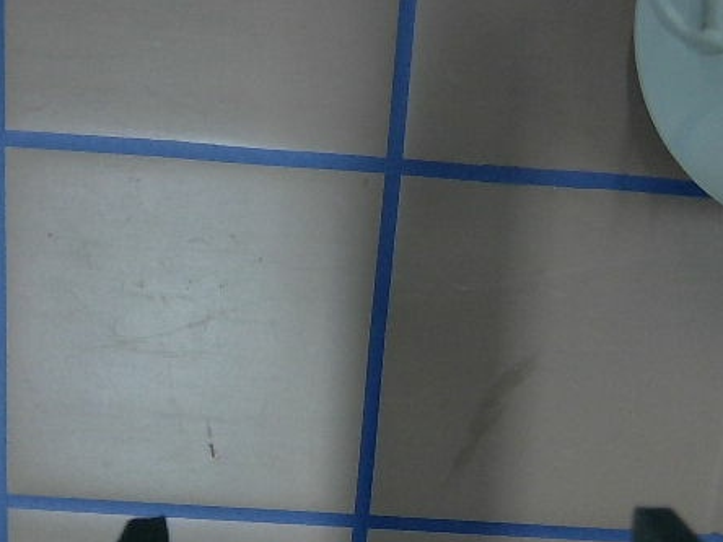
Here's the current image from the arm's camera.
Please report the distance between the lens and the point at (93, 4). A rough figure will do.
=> roughly 0.43 m
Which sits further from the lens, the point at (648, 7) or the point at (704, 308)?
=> the point at (704, 308)
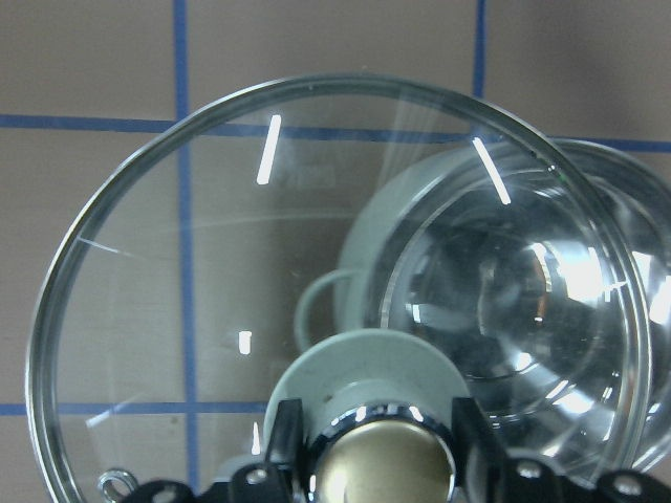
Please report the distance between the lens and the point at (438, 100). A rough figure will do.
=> roughly 0.20 m
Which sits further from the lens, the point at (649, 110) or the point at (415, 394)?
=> the point at (649, 110)
